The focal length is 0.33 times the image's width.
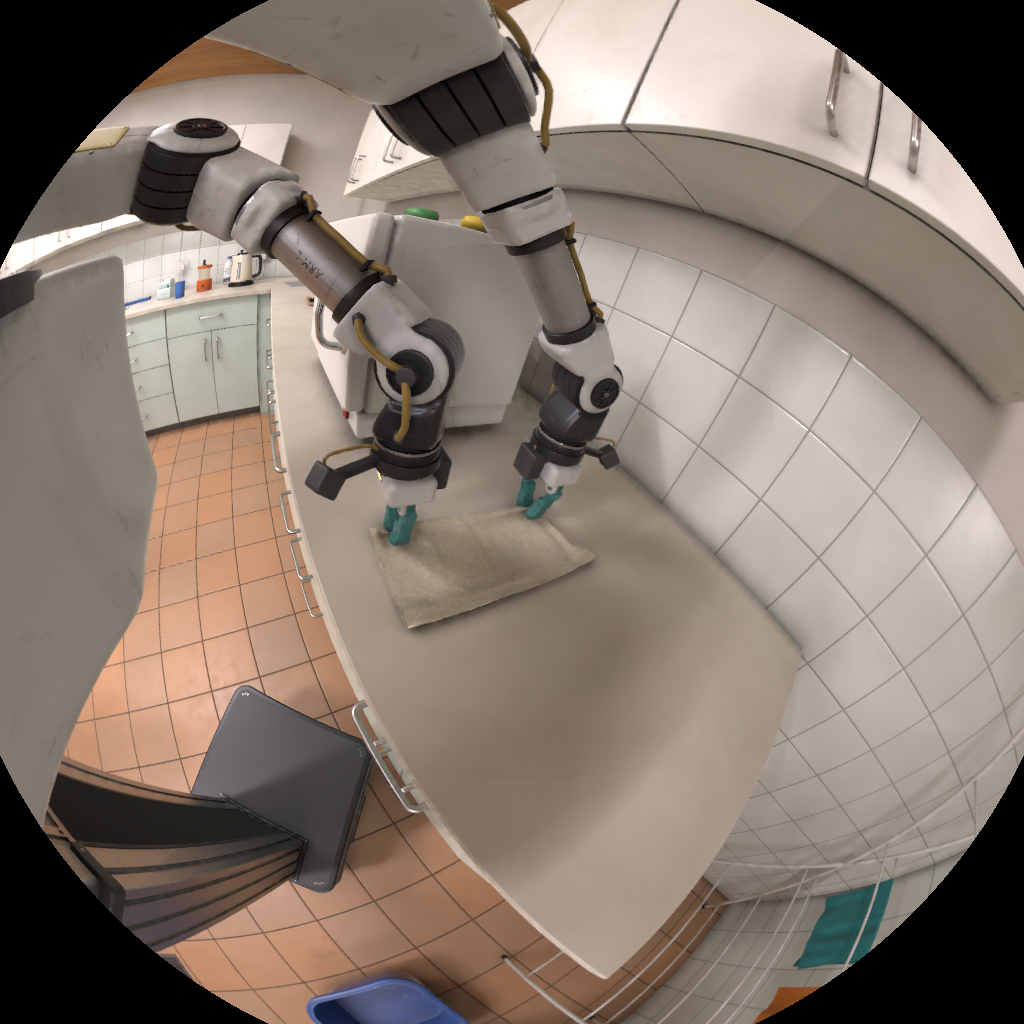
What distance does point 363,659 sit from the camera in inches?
10.43

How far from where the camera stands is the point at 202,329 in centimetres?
117.3

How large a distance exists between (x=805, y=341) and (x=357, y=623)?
0.714m

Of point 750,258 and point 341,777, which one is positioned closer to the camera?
point 750,258

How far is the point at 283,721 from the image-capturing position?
1.963ft

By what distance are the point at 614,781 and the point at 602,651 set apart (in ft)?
0.477

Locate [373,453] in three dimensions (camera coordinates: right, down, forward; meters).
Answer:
(-0.123, -0.052, 0.283)

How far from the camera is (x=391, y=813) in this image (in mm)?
675

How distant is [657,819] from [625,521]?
1.444 feet

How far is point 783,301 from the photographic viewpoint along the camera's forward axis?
35.2 cm

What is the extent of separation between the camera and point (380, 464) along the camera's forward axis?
28.2 cm

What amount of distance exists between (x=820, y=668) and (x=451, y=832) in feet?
2.169

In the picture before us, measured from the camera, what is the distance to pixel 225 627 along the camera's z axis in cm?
88.1

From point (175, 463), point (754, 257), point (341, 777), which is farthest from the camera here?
point (175, 463)

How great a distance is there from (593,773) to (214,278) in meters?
2.990

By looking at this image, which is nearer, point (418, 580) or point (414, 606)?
point (414, 606)

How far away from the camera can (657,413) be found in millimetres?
601

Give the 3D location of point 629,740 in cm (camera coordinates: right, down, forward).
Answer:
(11.6, 22.6, 27.2)

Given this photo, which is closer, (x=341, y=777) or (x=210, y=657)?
(x=341, y=777)

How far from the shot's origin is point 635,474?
2.206ft

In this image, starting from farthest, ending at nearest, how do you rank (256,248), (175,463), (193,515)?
1. (175,463)
2. (193,515)
3. (256,248)

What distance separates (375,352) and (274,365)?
65.7 centimetres

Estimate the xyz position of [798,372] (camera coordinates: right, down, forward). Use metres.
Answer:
(0.452, -0.220, 0.373)
